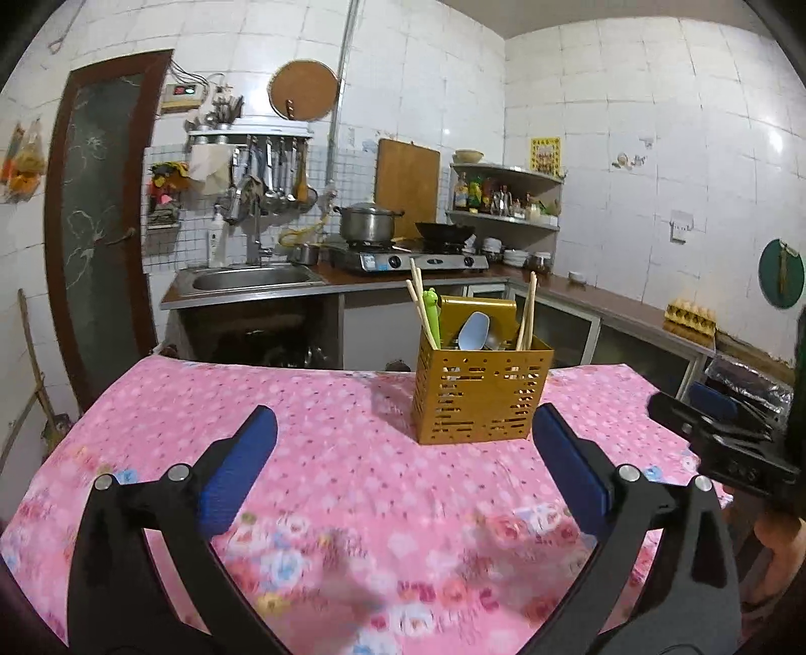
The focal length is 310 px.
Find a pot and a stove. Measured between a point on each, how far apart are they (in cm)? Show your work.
Pot: at (365, 221), depth: about 126.5 cm
Stove: at (356, 260), depth: about 119.1 cm
Difference in the image plane: about 18.2 cm
Depth difference = 126.5 - 119.1 = 7.4 cm
Straight-line distance = sqrt(difference in the image plane^2 + depth difference^2) = sqrt(18.2^2 + 7.4^2) = 19.6 cm
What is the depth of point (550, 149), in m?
1.73
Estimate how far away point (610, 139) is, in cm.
134.9
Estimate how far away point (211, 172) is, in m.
1.00
